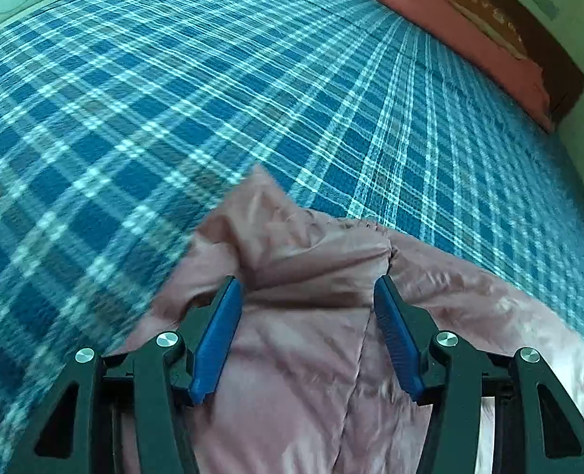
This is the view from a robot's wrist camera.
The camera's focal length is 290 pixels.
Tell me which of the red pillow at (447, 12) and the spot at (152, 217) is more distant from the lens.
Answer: red pillow at (447, 12)
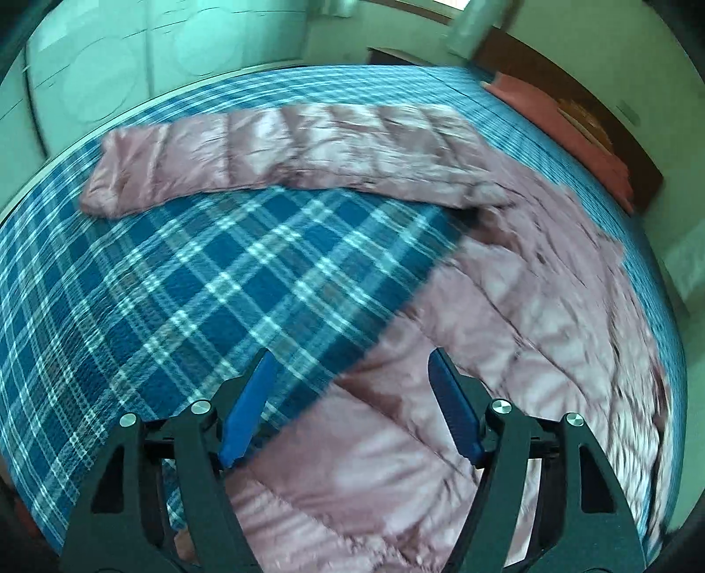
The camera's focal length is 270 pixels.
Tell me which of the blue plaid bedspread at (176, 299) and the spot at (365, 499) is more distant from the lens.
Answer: blue plaid bedspread at (176, 299)
